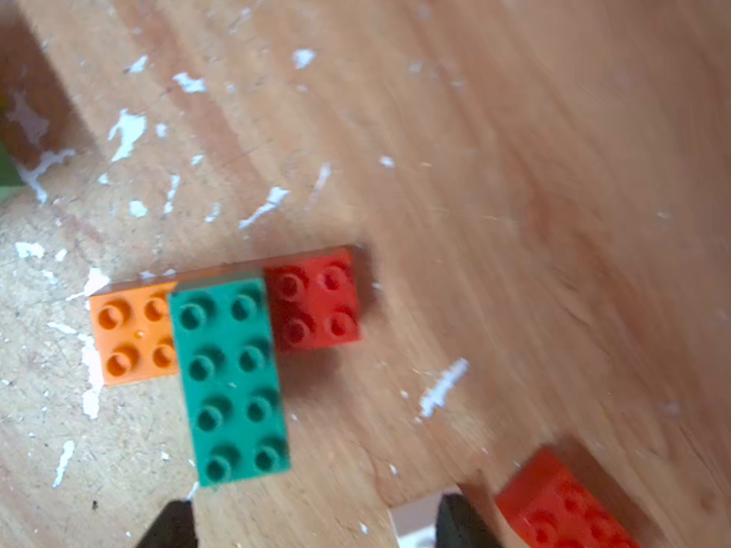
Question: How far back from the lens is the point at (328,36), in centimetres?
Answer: 19.5 centimetres.

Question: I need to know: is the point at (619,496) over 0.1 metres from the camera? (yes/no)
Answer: Yes.

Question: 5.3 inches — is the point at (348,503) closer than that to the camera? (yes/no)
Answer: No.

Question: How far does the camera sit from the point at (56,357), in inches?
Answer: 7.7 inches.

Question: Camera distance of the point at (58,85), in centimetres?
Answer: 18.0 centimetres.

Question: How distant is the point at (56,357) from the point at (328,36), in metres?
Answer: 0.160 metres.

